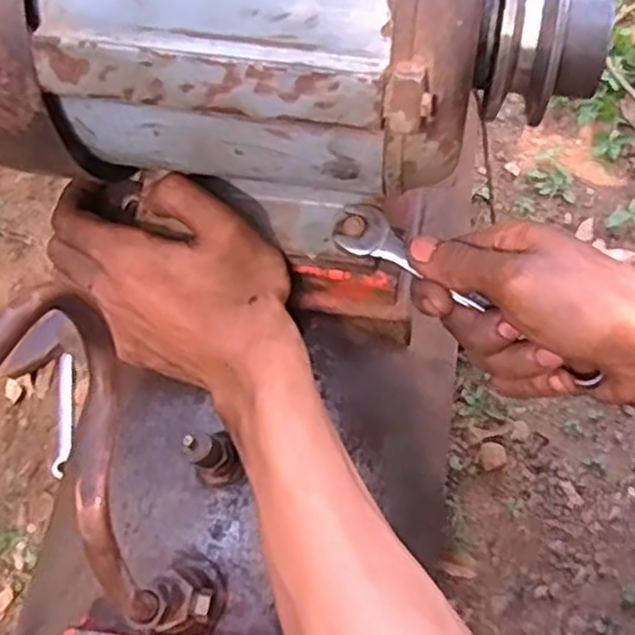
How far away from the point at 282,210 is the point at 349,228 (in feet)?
0.12

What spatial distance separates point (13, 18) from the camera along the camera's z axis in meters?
0.26

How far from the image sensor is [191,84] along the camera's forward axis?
0.26 m

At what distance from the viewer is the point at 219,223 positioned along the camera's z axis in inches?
13.43

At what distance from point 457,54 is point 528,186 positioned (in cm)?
52.5

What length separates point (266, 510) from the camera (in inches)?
12.56

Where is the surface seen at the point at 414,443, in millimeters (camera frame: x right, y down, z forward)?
(59, 74, 444)

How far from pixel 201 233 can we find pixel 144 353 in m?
0.08

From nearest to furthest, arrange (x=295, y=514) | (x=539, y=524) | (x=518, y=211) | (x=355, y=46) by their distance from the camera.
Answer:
(x=355, y=46), (x=295, y=514), (x=539, y=524), (x=518, y=211)

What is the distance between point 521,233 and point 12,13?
0.22 m

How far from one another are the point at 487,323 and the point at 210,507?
0.17m

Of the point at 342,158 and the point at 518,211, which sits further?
the point at 518,211

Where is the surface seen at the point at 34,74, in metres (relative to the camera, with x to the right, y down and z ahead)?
(-0.101, -0.088, 0.269)

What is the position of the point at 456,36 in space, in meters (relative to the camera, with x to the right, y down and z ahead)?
(0.049, -0.099, 0.251)

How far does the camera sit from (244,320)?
35.7 centimetres

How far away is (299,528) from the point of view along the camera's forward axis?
0.30 meters

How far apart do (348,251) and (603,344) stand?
0.13 m

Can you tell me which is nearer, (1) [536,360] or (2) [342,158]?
(2) [342,158]

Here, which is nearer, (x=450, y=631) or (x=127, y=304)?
(x=450, y=631)

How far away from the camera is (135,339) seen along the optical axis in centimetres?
37.6

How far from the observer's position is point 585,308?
29.7 cm

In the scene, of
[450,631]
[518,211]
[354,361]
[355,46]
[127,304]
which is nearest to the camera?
[355,46]

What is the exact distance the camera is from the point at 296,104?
0.849ft
